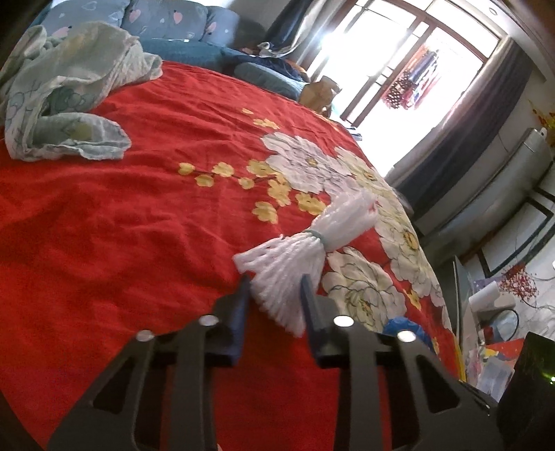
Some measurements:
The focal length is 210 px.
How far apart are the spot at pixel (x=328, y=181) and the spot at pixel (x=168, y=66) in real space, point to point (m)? About 0.427 m.
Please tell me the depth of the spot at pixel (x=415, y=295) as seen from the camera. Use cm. The camera is 21.3 cm from the spot at pixel (x=415, y=295).
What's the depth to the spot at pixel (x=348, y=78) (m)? Depth: 1.917 m.
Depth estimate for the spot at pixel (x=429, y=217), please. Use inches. About 66.8 in.
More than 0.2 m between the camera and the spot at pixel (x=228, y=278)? no
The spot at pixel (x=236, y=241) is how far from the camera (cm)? About 13.9 cm from the camera.
